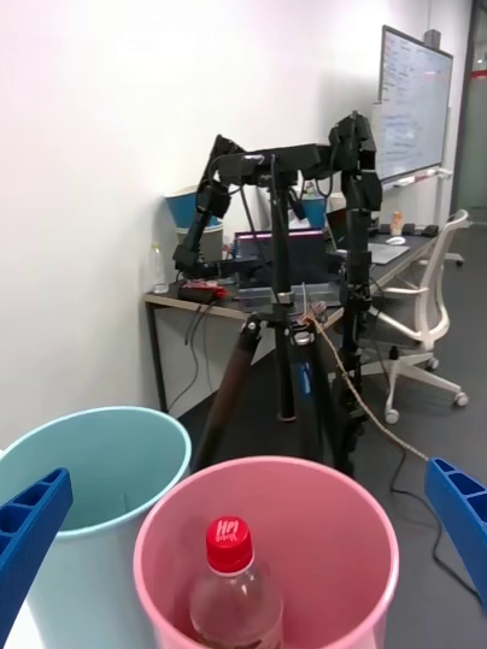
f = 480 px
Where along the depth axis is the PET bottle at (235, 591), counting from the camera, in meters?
approx. 0.309 m
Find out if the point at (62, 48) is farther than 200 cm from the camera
no
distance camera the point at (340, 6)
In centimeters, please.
approx. 295.1 cm
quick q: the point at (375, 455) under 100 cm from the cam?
no
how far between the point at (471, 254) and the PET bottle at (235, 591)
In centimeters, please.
approx. 539.0 cm
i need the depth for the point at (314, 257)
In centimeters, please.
approx. 185.9 cm
